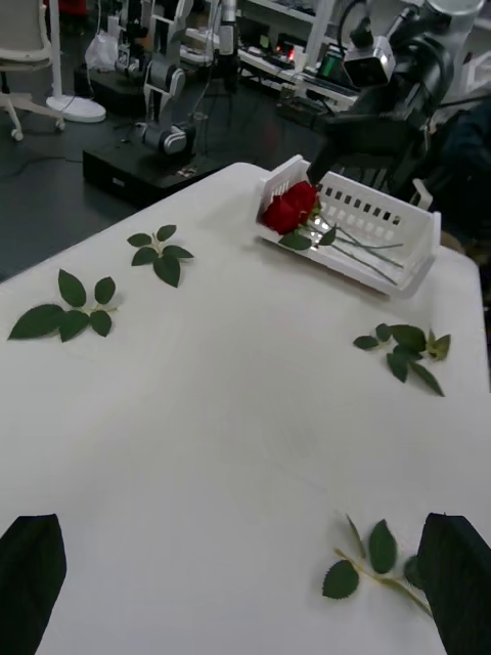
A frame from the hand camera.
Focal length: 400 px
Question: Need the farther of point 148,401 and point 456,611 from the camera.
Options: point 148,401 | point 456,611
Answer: point 148,401

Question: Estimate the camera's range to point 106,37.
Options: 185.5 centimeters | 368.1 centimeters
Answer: 368.1 centimeters

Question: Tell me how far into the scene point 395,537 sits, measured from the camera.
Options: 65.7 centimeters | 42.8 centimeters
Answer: 42.8 centimeters

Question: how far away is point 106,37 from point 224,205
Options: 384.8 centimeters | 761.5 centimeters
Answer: 384.8 centimeters

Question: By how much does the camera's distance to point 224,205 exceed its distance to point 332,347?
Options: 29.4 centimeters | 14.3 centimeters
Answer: 29.4 centimeters

